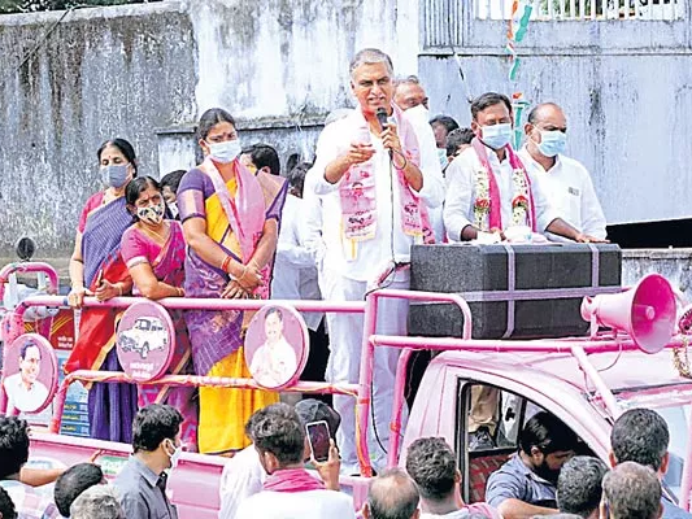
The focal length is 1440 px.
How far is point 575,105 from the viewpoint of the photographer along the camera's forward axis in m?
11.0

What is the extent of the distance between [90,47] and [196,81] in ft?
4.64

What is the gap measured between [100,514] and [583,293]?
2.41m

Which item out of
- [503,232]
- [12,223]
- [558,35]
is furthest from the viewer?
[12,223]

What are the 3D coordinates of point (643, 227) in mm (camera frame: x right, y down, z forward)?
(2725, -292, 13161)

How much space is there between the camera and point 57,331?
7.46m

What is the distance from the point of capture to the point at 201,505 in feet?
18.7

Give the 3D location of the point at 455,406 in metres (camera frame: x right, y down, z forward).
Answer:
(0.40, 0.55, 5.34)

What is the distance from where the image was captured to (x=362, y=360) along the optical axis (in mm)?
5617

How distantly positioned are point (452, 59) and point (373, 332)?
476 cm

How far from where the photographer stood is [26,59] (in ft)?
42.4

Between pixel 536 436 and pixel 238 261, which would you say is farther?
pixel 238 261

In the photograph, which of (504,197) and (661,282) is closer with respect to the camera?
(661,282)

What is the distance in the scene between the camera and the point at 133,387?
6727 millimetres

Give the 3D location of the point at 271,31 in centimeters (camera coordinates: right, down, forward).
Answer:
(-55, -169, 1071)

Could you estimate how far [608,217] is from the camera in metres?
11.4

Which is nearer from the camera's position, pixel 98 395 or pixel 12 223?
pixel 98 395

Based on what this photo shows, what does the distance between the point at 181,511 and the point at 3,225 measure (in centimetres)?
800

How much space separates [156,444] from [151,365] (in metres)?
1.12

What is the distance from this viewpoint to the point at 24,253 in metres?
9.40

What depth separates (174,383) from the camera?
20.2 ft

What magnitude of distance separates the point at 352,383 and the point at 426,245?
2.38 ft

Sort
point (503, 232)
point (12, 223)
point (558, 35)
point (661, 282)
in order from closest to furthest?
1. point (661, 282)
2. point (503, 232)
3. point (558, 35)
4. point (12, 223)
